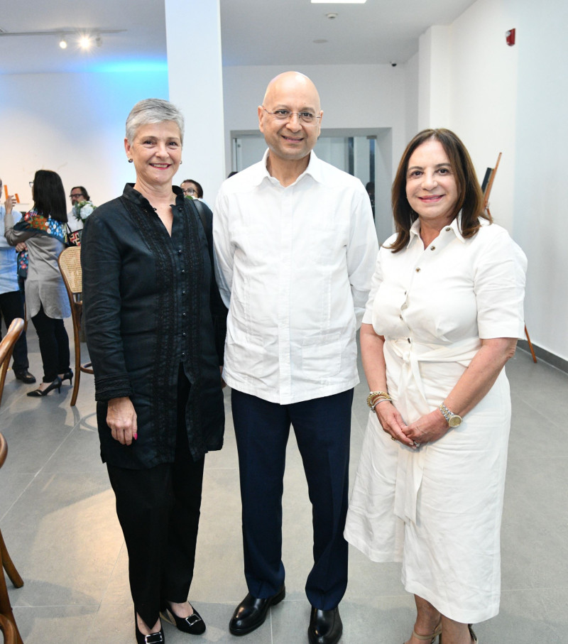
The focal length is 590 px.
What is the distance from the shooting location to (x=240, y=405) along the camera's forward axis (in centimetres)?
185

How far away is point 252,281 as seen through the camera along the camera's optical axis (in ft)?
5.74

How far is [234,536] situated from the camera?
2.53 metres

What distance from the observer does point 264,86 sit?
32.2 ft

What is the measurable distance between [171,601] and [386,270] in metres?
1.31

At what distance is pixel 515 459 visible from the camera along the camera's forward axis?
3.20 metres

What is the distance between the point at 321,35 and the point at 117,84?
3701 mm

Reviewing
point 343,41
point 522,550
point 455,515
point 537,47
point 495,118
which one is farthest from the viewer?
point 343,41

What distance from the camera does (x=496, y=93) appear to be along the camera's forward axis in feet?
20.4

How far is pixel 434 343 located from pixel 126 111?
9551mm

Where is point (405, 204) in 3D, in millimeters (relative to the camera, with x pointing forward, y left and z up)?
(1656, -341, 328)

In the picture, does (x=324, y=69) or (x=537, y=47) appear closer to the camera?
(x=537, y=47)

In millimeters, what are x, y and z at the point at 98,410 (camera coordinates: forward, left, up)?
(1721, 540, -256)

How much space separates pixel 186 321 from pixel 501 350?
2.81ft

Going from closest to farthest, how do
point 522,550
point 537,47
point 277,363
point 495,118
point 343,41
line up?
point 277,363 → point 522,550 → point 537,47 → point 495,118 → point 343,41

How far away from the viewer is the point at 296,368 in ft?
5.73

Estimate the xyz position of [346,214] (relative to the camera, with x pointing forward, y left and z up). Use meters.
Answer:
(1.76, -0.18, 0.32)

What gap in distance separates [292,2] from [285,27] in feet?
3.03

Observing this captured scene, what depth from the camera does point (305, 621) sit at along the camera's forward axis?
199cm

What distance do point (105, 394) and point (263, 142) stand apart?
10058mm

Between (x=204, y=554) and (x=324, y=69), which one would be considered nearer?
(x=204, y=554)

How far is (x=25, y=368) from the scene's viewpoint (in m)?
5.00

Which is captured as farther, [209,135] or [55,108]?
[55,108]
